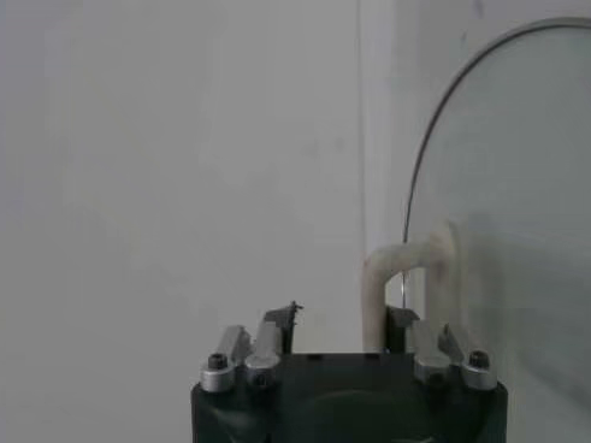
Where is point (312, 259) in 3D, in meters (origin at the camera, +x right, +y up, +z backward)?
(0.024, -0.051, -0.539)

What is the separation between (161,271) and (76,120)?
21.4 cm

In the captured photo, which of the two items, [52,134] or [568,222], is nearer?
[568,222]

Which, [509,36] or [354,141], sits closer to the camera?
[509,36]

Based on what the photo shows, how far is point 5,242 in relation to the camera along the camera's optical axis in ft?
1.631

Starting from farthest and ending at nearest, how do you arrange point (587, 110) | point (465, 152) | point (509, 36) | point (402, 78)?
point (402, 78)
point (465, 152)
point (509, 36)
point (587, 110)

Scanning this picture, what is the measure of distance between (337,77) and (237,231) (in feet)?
0.809

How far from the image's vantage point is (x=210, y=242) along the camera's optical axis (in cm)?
52.3

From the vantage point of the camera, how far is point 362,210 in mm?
542

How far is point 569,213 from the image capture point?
6.10 inches

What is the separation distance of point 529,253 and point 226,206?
398 millimetres

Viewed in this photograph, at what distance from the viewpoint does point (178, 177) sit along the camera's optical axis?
1.695 feet

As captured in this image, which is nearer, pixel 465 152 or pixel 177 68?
pixel 465 152

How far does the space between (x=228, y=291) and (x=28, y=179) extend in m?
0.280

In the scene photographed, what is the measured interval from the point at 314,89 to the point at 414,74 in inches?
9.01

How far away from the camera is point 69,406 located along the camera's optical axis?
51.0 centimetres

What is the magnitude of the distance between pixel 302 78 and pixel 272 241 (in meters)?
0.220

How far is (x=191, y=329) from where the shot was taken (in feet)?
1.718

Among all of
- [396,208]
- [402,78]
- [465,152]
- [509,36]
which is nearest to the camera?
[509,36]

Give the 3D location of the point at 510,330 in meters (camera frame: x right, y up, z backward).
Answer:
(0.111, -0.056, -0.198)

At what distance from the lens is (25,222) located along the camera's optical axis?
49.9cm

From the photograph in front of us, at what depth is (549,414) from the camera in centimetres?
16.9

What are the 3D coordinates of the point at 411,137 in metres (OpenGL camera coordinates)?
(0.100, 0.072, -0.337)
